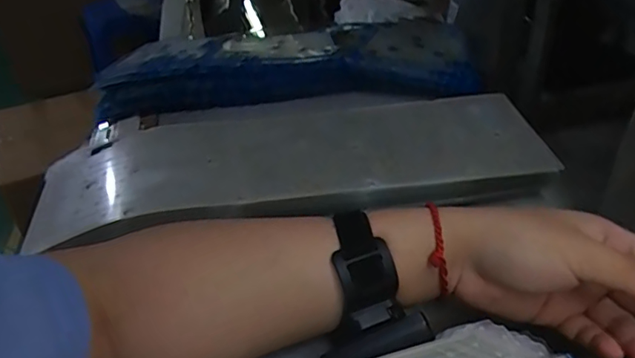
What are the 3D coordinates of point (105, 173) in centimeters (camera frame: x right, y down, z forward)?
(-18.2, -0.5, 44.4)

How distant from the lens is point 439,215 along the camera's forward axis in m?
0.323

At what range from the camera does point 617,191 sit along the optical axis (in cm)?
39.2

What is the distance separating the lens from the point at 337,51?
25.43 inches

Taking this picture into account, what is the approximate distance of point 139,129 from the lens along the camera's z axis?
0.497 metres

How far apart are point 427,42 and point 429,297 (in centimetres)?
41.5

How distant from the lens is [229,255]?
0.314 meters

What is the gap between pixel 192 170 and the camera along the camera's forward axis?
17.43 inches

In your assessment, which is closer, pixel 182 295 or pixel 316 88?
pixel 182 295

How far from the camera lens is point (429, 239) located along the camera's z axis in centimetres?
31.7

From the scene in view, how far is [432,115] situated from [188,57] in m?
0.316

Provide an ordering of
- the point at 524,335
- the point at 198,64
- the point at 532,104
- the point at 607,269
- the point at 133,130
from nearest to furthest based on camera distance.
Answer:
the point at 607,269 < the point at 524,335 < the point at 133,130 < the point at 532,104 < the point at 198,64

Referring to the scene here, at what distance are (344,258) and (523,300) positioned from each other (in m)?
0.115

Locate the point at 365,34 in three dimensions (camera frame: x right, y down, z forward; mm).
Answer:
(62, -186, 665)

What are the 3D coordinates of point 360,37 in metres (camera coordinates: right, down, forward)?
(0.054, -0.181, 0.659)

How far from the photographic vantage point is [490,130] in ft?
1.567

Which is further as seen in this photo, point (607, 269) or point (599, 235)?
point (599, 235)

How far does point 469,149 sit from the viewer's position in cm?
46.2

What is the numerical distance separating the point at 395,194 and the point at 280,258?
133 millimetres

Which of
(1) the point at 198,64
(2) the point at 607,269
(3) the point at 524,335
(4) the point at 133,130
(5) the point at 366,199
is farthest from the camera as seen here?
(1) the point at 198,64

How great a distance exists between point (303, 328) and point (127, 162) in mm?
232

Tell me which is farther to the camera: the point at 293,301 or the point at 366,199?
the point at 366,199

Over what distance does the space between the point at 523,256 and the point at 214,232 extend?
18.4 centimetres
